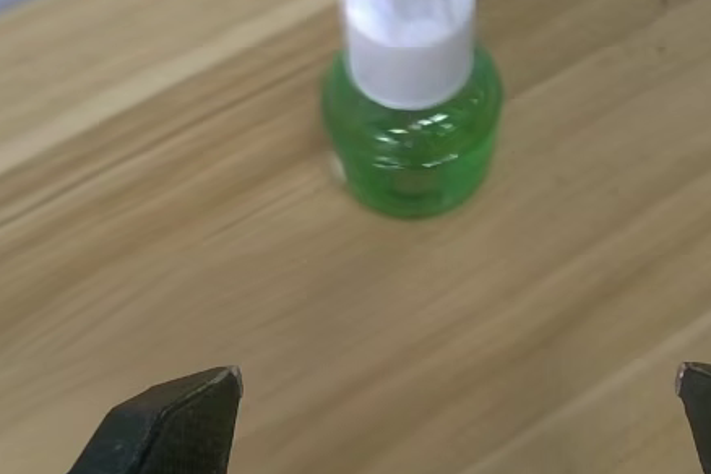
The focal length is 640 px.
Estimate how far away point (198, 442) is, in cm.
8.3
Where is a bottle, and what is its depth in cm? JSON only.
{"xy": [413, 98], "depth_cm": 14.0}
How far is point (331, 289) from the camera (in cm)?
17.1
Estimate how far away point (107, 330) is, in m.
0.171
